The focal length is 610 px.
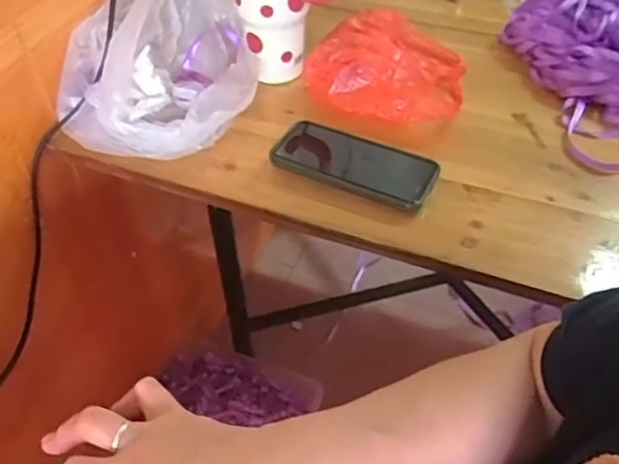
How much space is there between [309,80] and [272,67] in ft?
0.18

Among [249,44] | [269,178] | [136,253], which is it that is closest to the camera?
[269,178]

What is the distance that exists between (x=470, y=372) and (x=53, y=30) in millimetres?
562

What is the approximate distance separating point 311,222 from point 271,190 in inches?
2.33

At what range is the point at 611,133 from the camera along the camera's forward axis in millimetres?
665

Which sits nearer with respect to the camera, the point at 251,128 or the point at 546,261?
the point at 546,261

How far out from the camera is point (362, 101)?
2.213 ft

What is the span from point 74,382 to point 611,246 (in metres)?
0.74

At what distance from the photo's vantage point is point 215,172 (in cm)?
63.3

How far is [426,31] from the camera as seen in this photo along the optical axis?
2.580 feet

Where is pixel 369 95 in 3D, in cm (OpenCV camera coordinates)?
(6.7, -15.2, 67.2)

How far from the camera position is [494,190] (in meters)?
0.61

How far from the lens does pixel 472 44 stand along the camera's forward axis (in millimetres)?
785

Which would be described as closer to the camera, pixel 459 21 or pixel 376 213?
pixel 376 213

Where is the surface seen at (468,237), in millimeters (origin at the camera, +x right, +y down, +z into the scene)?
(148, 5, 567)

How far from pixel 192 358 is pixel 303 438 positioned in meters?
0.85

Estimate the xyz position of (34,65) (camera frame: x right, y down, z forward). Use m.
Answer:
(-0.293, -0.177, 0.639)

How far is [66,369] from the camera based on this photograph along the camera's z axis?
0.88m

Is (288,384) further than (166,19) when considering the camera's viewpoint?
Yes

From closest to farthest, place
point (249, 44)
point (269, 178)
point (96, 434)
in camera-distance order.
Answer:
point (96, 434) < point (269, 178) < point (249, 44)

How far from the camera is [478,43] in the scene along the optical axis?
2.582 ft

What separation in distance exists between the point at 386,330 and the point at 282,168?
2.845ft

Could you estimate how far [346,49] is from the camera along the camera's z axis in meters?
0.70
